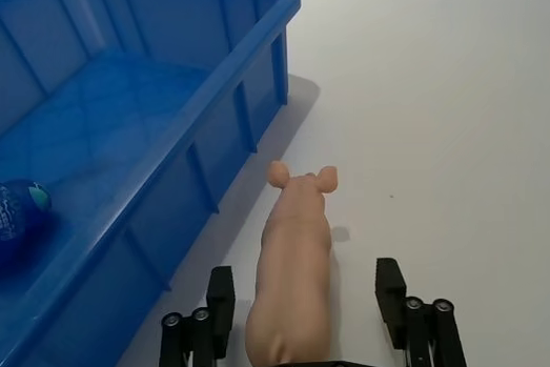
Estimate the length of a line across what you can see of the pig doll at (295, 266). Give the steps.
Actual span ≈ 2.8 cm
Endpoints: (257, 265), (331, 268)
Apparent span = sqrt((331 - 257)^2 + (268 - 265)^2) = 74 px
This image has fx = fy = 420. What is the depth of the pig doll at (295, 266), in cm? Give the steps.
Depth = focal length * actual span / apparent span = 420 * 2.8 / 74 = 15.9 cm
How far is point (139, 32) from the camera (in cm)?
29.7
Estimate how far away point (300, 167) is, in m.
0.243
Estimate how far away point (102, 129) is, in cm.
26.4
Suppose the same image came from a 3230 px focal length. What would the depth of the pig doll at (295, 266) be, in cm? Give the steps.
Depth = focal length * actual span / apparent span = 3230 * 2.8 / 74 = 122.2 cm
